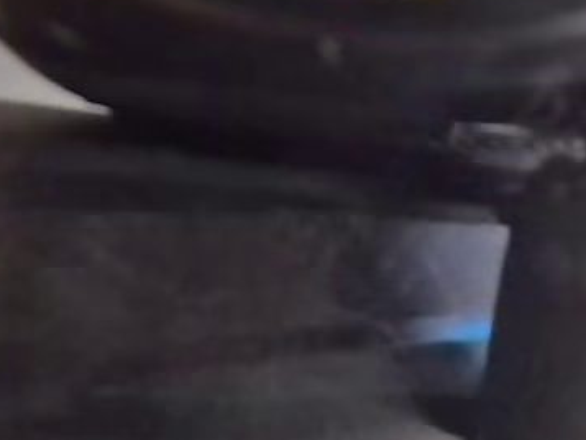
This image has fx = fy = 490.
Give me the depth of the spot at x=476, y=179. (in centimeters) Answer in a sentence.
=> From where the picture was taken, the spot at x=476, y=179 is about 7.3 cm away.
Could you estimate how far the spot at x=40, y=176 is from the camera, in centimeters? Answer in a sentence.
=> The estimated depth of the spot at x=40, y=176 from the camera is 7.4 cm.
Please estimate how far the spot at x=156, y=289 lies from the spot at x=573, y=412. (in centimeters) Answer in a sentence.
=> A string stretched from the spot at x=156, y=289 to the spot at x=573, y=412 would measure 6.1 cm.
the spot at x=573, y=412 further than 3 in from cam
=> no
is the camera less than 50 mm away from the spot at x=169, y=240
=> no
